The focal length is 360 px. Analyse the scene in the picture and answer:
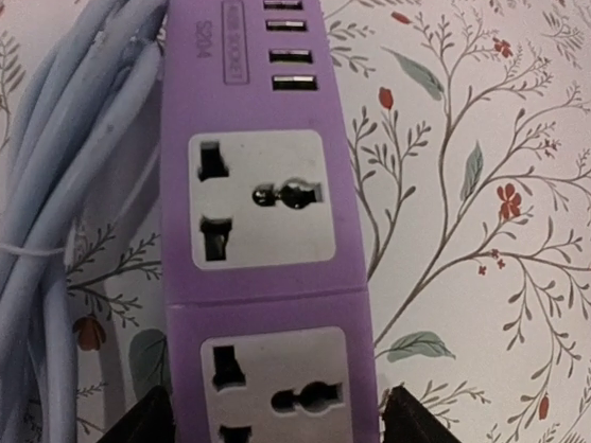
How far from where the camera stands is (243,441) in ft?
0.243

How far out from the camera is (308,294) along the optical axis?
0.271ft

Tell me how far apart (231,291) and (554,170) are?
0.163m

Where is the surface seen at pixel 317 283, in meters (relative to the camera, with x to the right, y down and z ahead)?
(0.005, 0.014, 0.084)

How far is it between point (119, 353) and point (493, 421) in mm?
141

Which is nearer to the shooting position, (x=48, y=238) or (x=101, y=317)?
(x=48, y=238)

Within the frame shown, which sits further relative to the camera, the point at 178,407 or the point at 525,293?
the point at 525,293

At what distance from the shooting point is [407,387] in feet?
0.368

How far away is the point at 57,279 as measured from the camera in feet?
0.243

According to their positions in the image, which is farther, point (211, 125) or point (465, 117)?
point (465, 117)

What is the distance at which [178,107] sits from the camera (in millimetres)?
86

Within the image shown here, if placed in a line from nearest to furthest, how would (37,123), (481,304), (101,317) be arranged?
(37,123) → (101,317) → (481,304)

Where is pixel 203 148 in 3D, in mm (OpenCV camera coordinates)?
(-22, -18, 85)

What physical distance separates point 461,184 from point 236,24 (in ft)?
0.330

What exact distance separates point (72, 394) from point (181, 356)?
30mm

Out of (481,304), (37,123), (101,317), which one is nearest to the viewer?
(37,123)

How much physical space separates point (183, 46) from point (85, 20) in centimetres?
2.9

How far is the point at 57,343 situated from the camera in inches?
2.77

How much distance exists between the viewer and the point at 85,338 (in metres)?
0.097

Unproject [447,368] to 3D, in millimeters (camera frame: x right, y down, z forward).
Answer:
(55, 53, 116)

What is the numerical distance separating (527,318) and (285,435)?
0.113 metres

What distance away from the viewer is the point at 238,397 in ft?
0.245

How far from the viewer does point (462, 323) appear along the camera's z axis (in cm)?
12.1
